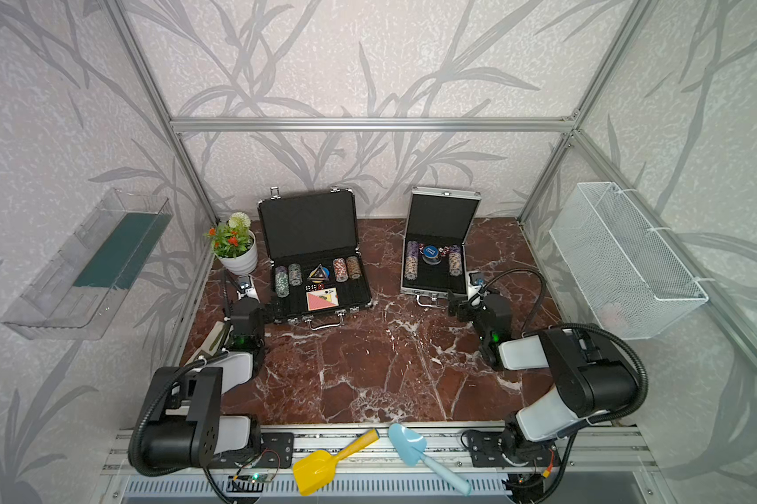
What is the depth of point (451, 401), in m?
0.823
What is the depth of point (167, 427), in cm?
43.3
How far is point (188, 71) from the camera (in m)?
0.860
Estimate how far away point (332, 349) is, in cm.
91.0
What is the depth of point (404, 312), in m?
0.986
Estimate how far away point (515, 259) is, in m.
1.113
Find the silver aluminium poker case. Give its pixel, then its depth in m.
(439, 222), 1.023 m
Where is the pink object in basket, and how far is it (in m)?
(608, 312), 0.753 m
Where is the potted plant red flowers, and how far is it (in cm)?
(235, 245), 96.5 cm
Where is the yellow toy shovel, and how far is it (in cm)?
(314, 470), 72.0 cm
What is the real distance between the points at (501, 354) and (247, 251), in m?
0.740
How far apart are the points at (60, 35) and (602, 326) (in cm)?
128.2
